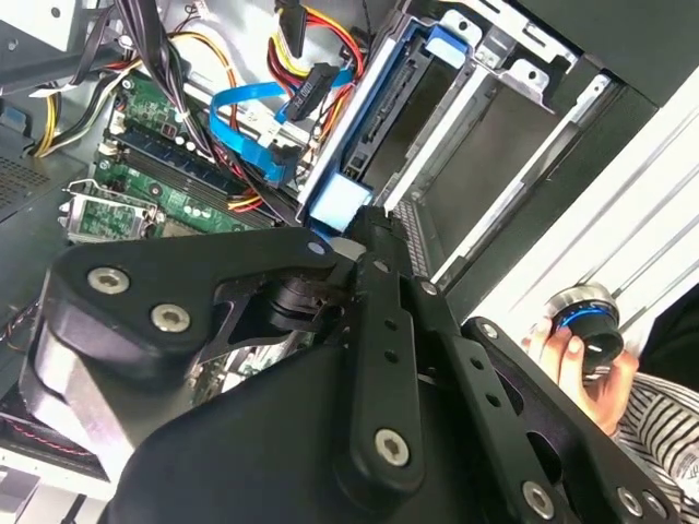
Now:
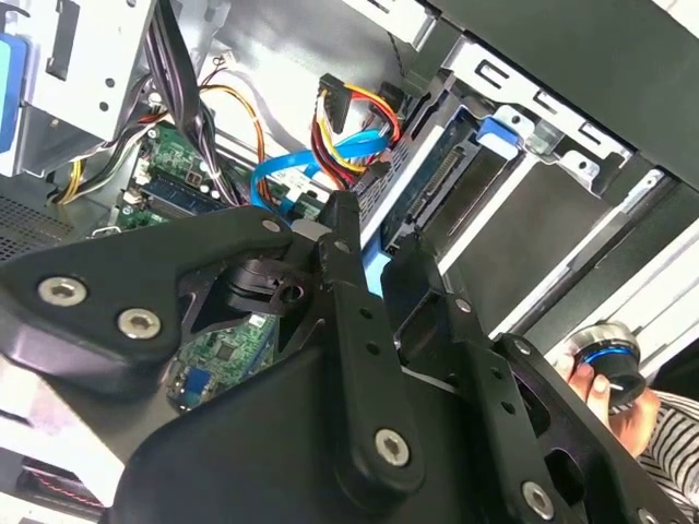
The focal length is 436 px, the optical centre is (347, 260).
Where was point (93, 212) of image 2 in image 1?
[71, 167]
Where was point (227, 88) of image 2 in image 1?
[199, 36]
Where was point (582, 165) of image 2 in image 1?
[532, 75]
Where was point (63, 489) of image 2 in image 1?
[37, 435]
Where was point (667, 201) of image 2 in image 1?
[614, 107]
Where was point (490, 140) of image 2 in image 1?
[439, 46]
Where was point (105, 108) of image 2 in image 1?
[57, 14]
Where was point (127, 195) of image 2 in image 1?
[102, 147]
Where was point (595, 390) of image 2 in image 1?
[570, 351]
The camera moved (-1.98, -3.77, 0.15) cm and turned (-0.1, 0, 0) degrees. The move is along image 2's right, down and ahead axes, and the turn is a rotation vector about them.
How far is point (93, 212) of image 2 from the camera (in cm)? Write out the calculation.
In image 1: (71, 167)
Lens distortion: small
Corrected for the turn = (71, 167) rotated by (0.1, 0, 0) degrees = (71, 166)
Parallax in y = 166 - 212 = -46 px
Pixels from centre = 166 - 260 = -94 px
Depth = (focal length * move down - pixels from centre * move ahead) / parallax = (436 * (-3.77) - (-94) * 0.15) / (-46) = (-1643.72 - (-14.1)) / (-46) = -1629.62 / (-46) = 35.4 cm
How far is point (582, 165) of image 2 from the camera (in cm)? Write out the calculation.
In image 1: (532, 75)
Lens distortion: small
Corrected for the turn = (532, 75) rotated by (0.1, 0, 0) degrees = (532, 74)
Parallax in y = 74 - 165 = -91 px
Pixels from centre = 74 - 260 = -186 px
Depth = (focal length * move down - pixels from centre * move ahead) / parallax = (436 * (-3.77) - (-186) * 0.15) / (-91) = (-1643.72 - (-27.9)) / (-91) = -1615.82 / (-91) = 17.8 cm
